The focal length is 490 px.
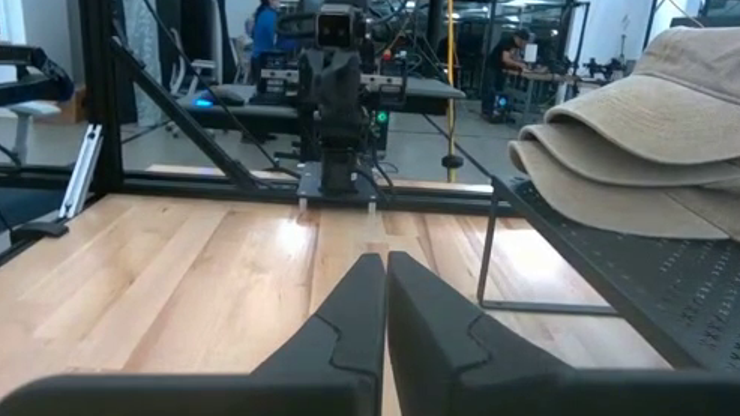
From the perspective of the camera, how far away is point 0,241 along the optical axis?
566 millimetres

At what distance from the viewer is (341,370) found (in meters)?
0.058

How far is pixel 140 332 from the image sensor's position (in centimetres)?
41.8

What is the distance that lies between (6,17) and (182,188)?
5.209 meters

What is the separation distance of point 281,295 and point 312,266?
0.076 m

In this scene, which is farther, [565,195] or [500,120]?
[500,120]

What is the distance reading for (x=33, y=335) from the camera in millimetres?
399

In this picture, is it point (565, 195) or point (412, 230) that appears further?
point (412, 230)

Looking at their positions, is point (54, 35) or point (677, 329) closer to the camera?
point (677, 329)

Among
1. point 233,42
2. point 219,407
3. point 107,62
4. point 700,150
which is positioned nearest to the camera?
point 219,407

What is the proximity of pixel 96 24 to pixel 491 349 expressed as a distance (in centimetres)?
77.4

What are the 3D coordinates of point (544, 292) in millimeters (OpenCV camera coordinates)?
(194, 94, 560)

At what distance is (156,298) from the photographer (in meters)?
0.472

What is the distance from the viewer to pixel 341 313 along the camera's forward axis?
74 millimetres

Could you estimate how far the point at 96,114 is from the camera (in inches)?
27.66

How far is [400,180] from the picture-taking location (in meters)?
0.883

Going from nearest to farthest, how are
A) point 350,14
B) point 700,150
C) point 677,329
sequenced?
point 677,329
point 700,150
point 350,14

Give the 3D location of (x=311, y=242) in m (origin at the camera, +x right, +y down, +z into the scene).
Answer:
(-0.077, 0.044, 0.630)

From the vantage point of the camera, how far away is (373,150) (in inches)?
30.59

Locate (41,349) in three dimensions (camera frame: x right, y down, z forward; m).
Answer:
(-0.269, 0.115, 0.384)

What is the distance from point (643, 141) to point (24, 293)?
21.69 inches

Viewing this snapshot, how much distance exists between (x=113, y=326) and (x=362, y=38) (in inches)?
16.61

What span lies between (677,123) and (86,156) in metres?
0.715
